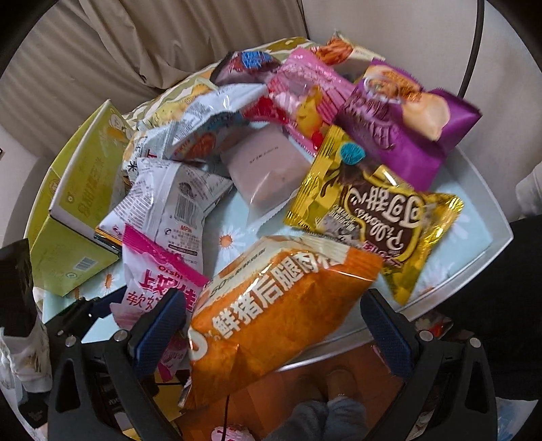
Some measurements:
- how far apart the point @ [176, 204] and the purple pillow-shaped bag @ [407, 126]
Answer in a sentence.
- I get 181 mm.
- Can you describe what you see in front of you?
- My black gripper is at an orange, shiny snack packet, with many other colourful packets spread over a light surface and a yellow-green box at the left.
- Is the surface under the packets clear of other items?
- No, it's cluttered.
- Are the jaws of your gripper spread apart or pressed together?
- Spread apart
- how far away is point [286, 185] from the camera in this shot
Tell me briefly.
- 161 mm, roughly.
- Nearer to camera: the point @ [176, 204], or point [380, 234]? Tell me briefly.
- Looks like point [380, 234].
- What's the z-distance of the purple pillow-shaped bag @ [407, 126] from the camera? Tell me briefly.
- 110 mm.
